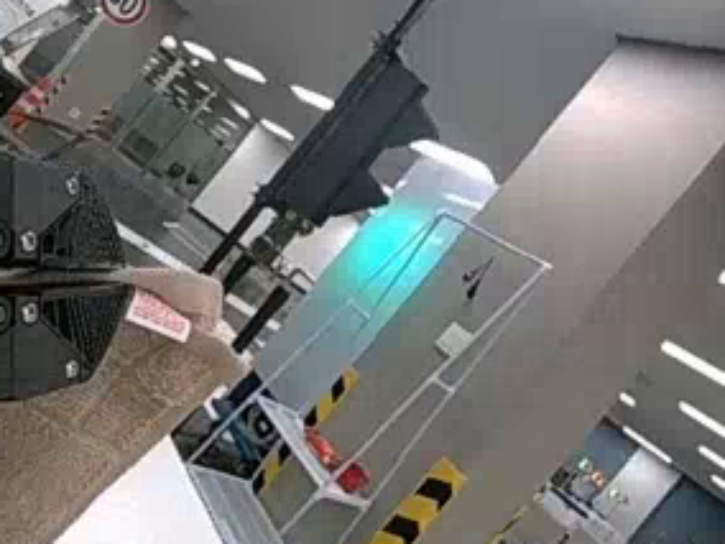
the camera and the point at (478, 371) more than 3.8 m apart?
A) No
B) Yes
A
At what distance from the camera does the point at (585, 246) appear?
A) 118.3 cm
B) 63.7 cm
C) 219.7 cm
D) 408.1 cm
C
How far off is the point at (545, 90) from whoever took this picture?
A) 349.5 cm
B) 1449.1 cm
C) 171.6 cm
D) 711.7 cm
A
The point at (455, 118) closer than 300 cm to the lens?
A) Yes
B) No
B
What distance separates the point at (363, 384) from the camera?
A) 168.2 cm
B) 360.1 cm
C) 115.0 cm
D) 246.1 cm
D
